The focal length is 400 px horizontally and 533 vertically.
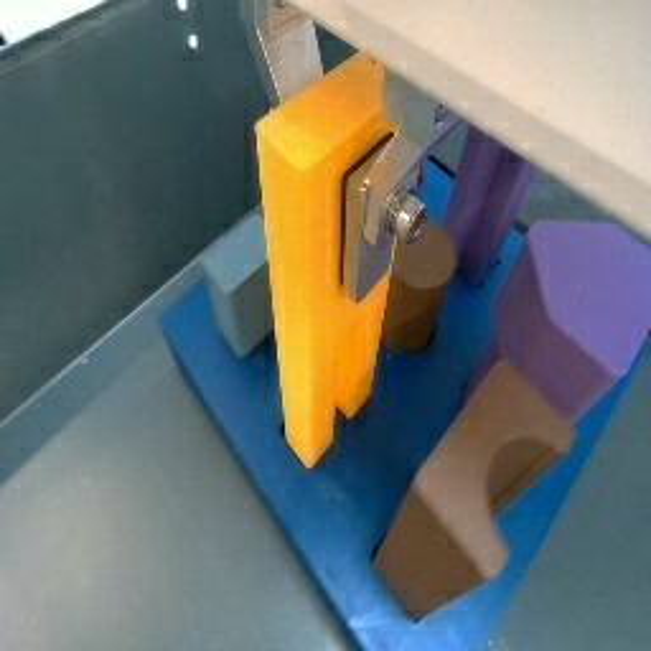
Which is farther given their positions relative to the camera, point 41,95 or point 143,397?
point 143,397

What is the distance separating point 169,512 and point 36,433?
0.359ft

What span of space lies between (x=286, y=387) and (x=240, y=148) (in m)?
0.211

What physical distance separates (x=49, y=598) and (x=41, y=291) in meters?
0.148

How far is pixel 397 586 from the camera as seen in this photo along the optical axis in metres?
0.179

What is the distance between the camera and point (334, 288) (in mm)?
149

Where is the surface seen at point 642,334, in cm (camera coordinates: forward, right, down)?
(13.9, 11.5, 0.2)

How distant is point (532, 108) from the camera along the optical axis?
2.38 inches

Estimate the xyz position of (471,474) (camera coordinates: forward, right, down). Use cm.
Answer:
(11.7, 4.6, 3.3)

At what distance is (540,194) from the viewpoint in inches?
13.80

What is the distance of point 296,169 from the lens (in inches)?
4.14

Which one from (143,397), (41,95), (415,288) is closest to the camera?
(415,288)

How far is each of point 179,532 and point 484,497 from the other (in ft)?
0.668

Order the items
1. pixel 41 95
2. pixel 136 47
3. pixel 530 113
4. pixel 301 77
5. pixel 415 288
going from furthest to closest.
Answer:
pixel 136 47
pixel 41 95
pixel 415 288
pixel 301 77
pixel 530 113

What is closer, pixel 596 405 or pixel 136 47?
pixel 596 405

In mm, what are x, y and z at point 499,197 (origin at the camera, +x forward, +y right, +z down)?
(228, 105, -56)

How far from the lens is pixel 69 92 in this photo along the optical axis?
244mm

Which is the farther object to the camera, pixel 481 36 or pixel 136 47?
pixel 136 47

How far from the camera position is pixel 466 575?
4.57 inches

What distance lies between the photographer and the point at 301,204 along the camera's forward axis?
11.2 centimetres

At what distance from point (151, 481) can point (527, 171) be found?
0.273 meters

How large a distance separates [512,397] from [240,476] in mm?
190

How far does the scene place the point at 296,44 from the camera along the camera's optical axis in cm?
12.6
